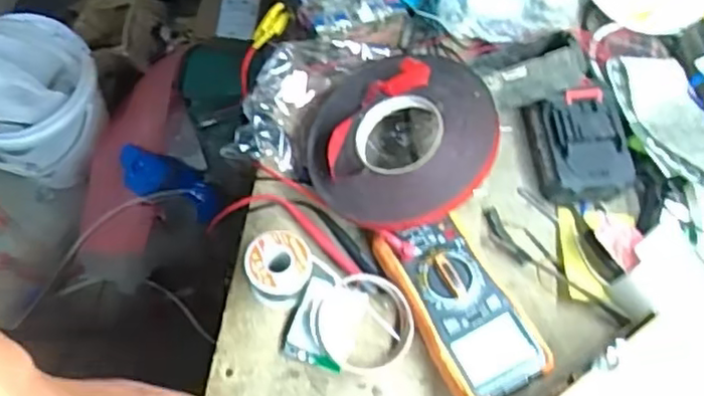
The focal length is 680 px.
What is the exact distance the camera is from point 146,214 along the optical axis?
132.5 cm

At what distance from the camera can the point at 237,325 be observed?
58.5cm

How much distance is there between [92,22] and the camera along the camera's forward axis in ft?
4.799

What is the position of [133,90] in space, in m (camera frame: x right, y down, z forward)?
(-0.443, -0.217, 1.375)

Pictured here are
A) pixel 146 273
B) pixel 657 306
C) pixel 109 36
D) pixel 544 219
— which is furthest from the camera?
pixel 109 36

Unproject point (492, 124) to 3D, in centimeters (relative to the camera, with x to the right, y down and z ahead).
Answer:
(11.5, -6.1, 55.8)

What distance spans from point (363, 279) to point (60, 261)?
3.114ft

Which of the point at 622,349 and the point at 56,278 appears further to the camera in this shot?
the point at 56,278

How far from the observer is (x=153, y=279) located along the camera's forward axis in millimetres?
1303

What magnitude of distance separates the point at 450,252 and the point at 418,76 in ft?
0.515

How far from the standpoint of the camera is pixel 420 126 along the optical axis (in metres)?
0.652

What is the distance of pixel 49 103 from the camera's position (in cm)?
122.6

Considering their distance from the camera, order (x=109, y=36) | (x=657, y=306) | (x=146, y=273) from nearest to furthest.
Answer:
(x=657, y=306) < (x=146, y=273) < (x=109, y=36)

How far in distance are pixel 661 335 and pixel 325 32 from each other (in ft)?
1.306

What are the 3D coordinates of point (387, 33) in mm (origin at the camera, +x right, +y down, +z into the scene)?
(35, -159, 657)

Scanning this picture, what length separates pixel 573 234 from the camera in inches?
24.70

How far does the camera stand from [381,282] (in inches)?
22.49

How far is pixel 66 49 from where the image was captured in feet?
4.181

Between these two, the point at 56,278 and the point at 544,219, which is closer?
the point at 544,219

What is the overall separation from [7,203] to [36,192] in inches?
2.44

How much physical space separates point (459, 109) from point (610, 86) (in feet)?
0.521

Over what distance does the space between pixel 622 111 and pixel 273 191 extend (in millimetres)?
330

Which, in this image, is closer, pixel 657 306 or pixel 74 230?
pixel 657 306
